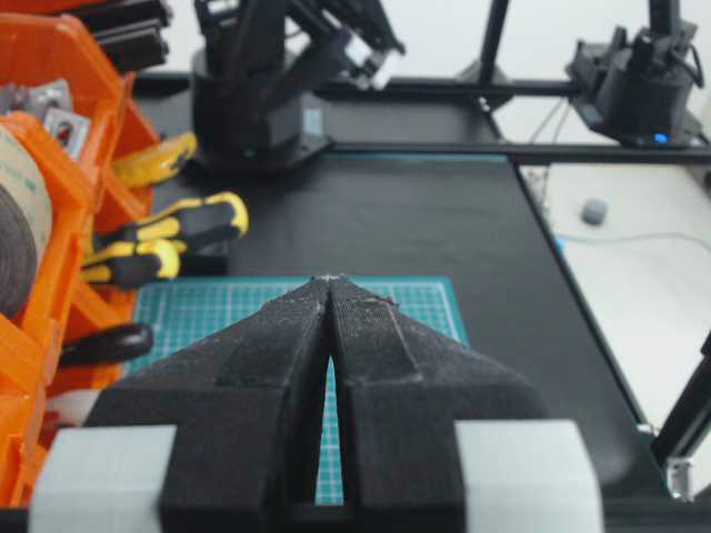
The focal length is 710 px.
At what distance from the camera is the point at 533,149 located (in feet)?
2.790

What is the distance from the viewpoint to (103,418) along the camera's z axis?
0.233ft

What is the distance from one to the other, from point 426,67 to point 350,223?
1528mm

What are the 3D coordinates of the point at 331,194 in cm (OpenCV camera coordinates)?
(-1.2, -7.2, 76.1)

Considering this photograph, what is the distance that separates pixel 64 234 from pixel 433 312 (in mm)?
399

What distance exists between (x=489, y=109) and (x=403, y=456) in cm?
92.9

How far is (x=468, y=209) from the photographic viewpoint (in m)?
0.764

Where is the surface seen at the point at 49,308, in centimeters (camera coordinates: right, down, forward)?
(-11.0, 1.7, 26.5)

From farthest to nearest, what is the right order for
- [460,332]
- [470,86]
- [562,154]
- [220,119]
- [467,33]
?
[467,33], [470,86], [562,154], [220,119], [460,332]

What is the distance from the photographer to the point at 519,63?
2.129 m

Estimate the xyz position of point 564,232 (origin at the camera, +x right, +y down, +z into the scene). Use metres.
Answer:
(0.644, -0.086, 2.045)

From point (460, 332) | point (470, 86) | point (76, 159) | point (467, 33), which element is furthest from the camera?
point (467, 33)

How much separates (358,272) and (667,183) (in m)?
1.948

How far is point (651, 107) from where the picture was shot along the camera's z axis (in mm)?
848

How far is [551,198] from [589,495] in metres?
2.210

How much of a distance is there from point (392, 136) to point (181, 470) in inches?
32.56

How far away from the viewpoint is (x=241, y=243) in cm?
68.5

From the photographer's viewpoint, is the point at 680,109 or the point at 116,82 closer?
the point at 116,82

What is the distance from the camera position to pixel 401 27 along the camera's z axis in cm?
204.3

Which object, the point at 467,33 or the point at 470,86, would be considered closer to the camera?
the point at 470,86

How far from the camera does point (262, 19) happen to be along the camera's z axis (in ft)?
2.255

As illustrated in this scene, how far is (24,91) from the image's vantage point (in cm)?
35.3

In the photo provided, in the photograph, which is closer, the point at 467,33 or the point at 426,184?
the point at 426,184
